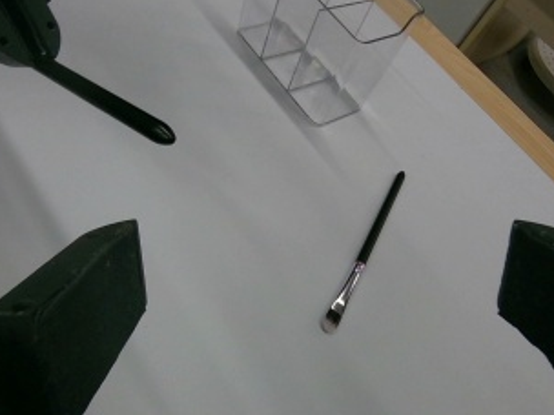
So how far away from us is pixel [205, 310] in this picture? Reply in plain English. Answer: Pixel [205, 310] has a depth from the camera of 232 mm.
From where this photo was taken, how far away is pixel [310, 381]? Reply in plain English. Answer: The camera sees pixel [310, 381] at a depth of 228 mm.
depth check: pixel [467, 30] vs pixel [17, 117], which is farther
Reply in plain English. Answer: Between pixel [17, 117] and pixel [467, 30], the one that lies farther from the camera is pixel [467, 30].
Please verify whether the lens is less than 170 mm from pixel [287, 184]. Return a boolean. Answer: False
Say the depth of pixel [256, 175]. Reply in plain English. Answer: Judging by eye, pixel [256, 175] is 291 mm from the camera.
